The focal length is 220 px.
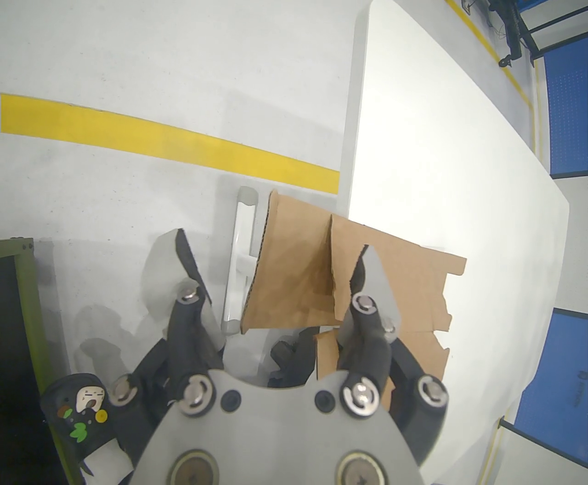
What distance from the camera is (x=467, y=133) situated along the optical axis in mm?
237

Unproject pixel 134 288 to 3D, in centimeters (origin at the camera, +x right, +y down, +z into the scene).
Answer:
(-42.4, 12.1, 62.3)

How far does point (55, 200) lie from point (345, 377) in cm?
77.1

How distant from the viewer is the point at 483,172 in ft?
0.873

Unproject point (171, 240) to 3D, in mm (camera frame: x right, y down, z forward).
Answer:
(-55, -3, 110)

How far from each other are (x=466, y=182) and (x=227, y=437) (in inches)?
12.70

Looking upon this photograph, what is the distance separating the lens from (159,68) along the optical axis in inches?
23.98

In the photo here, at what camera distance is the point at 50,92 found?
49.7 centimetres

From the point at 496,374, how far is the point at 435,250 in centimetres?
42.5

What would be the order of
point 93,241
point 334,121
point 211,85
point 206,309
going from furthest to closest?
1. point 334,121
2. point 211,85
3. point 93,241
4. point 206,309

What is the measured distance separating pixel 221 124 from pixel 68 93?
1.327ft

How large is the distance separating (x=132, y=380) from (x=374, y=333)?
8.5 cm

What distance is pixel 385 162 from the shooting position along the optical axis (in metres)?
0.174

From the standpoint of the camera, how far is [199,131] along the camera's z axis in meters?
0.672

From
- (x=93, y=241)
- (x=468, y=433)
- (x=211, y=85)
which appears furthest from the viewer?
(x=211, y=85)

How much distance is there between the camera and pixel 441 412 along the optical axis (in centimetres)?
6.2

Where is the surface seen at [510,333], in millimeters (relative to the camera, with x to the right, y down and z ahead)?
(469, 177, 413)

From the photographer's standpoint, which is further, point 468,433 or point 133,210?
point 133,210

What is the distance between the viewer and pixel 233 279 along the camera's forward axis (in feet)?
2.363

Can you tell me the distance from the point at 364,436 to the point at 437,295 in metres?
0.208

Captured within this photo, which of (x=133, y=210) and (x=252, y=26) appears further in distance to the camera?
(x=252, y=26)

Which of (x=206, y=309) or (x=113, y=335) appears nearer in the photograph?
(x=206, y=309)

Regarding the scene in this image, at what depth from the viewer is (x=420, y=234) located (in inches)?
8.01
